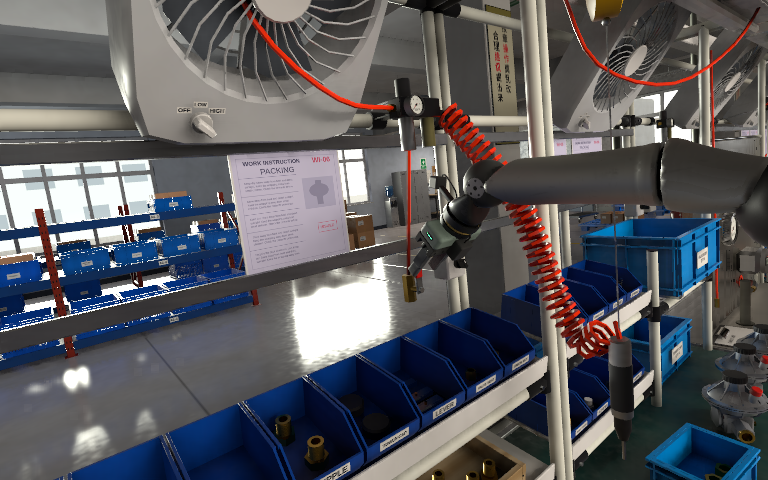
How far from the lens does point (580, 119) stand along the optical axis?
3.874 ft

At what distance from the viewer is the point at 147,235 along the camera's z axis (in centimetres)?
731.0

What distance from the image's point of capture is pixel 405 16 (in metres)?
5.51

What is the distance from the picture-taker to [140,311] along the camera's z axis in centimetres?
58.9

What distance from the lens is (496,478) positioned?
0.81m

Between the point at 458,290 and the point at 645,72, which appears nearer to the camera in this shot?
the point at 458,290

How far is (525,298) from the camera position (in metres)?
1.06

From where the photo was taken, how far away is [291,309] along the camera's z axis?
17.823 feet

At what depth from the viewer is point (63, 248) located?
658.9cm

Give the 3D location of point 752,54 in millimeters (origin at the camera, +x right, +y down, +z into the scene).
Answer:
(1472, -741, 1675)

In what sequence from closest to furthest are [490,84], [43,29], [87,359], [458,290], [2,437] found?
[458,290]
[490,84]
[2,437]
[43,29]
[87,359]

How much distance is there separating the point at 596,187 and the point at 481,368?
410mm

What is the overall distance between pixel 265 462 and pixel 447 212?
1.499 ft

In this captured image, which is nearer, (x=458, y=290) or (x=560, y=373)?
(x=560, y=373)

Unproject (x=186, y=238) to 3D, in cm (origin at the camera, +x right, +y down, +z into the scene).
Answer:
(-248.6, -1.9, 527.8)

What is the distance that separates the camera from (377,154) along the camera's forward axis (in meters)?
13.69

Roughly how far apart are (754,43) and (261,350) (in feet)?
13.29

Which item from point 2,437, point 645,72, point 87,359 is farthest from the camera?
point 87,359

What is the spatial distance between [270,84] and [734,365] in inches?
56.45

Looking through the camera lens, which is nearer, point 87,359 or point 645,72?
point 645,72

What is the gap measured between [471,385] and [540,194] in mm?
373

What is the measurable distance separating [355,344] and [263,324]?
58.82 inches

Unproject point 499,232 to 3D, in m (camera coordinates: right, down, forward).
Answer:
(0.803, -0.052, 2.916)
